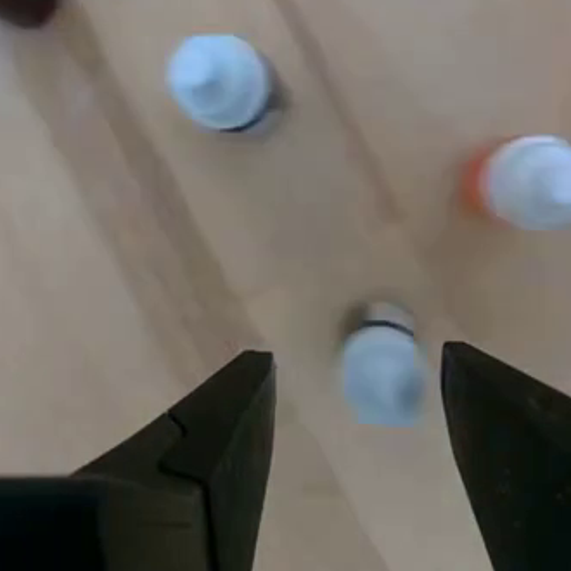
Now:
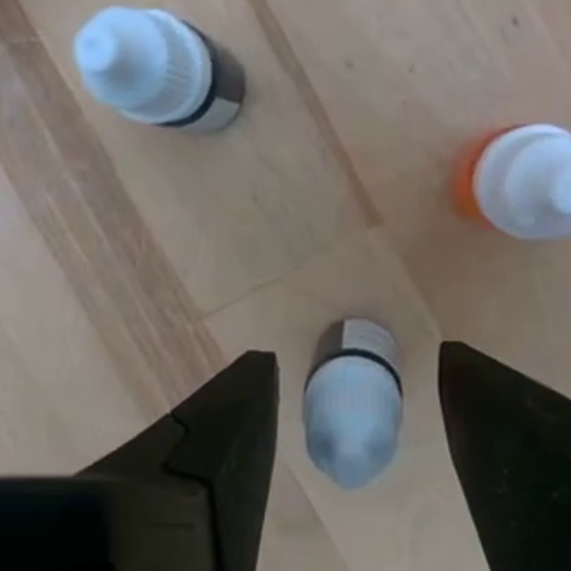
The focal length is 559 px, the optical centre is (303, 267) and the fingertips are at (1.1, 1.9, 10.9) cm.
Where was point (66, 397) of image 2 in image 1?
[114, 371]
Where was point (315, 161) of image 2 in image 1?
[345, 162]
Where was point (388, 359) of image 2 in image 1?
[412, 330]
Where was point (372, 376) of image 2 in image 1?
[401, 342]
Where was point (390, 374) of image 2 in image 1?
[415, 343]
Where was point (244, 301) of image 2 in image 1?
[279, 286]
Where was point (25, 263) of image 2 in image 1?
[82, 252]
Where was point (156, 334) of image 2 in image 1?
[199, 316]
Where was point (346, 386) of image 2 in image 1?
[377, 350]
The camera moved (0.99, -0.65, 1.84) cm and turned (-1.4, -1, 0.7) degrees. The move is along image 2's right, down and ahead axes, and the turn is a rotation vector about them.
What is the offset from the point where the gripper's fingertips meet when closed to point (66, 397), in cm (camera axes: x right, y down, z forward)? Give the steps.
Match in image 1: (114, 371)
Lens distortion: small
Corrected for the turn = (114, 371) rotated by (1.4, 1, -0.7) degrees = (127, 359)
Parallax in x = 127 − 66 = 61 px
Pixels from centre = 127 − 303 = -176 px
Depth = (focal length × move right − pixels from centre × move ahead) ÷ parallax = (559 × 0.99 − (-176) × 1.84) ÷ 61 = (553.41 − (-323.84)) ÷ 61 = 877.25 ÷ 61 = 14.4 cm
Right of the camera = (x − centre x) × depth ÷ focal length = (66 − 303) × 14.4 ÷ 559 = -6.1 cm
Down from the camera = (y − centre y) × depth ÷ focal length = (397 − 267) × 14.4 ÷ 559 = 3.3 cm
Offset = (right, down, depth) − fingertips = (-6.1, 3.3, 14.4) − (1.1, 1.9, 10.9) = (-7.2, 1.4, 3.5) cm
Between the fingers? no
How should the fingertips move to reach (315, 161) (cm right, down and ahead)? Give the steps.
Match in image 1: (345, 162)
Lens distortion: small
Corrected for the turn = (345, 162) rotated by (1.4, 1, -0.7) degrees = (354, 147)
Parallax in x = 354 − 315 = 39 px
Pixels from centre = 354 − 303 = 51 px
Depth = (focal length × move right − pixels from centre × move ahead) ÷ parallax = (559 × 0.99 − 51 × 1.84) ÷ 39 = (553.41 − 93.84) ÷ 39 = 459.57 ÷ 39 = 11.8 cm
Right of the camera = (x − centre x) × depth ÷ focal length = (315 − 303) × 11.8 ÷ 559 = 0.3 cm
Down from the camera = (y − centre y) × depth ÷ focal length = (161 − 267) × 11.8 ÷ 559 = -2.2 cm
Offset = (right, down, depth) − fingertips = (0.3, -2.2, 11.8) − (1.1, 1.9, 10.9) = (-0.8, -4.1, 0.9) cm
Between the fingers? no
